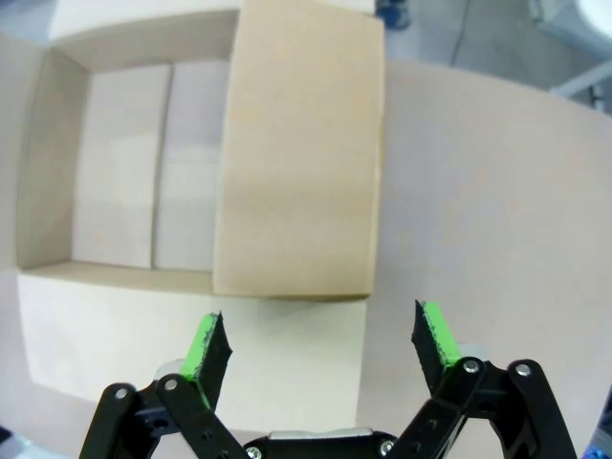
Q: Point (x=238, y=325) — depth?
A: 0.269 m
Q: Point (x=250, y=173) — depth?
A: 0.228 m
Q: Point (x=482, y=285) — depth?
A: 0.374 m
Q: Point (x=146, y=322) — depth?
A: 0.270 m
Q: Point (x=385, y=295) — depth?
A: 0.376 m
Q: Point (x=24, y=370) — depth?
A: 0.378 m
Q: How much distance lies between point (x=146, y=322) and point (x=250, y=173), point to point?
A: 0.158 m
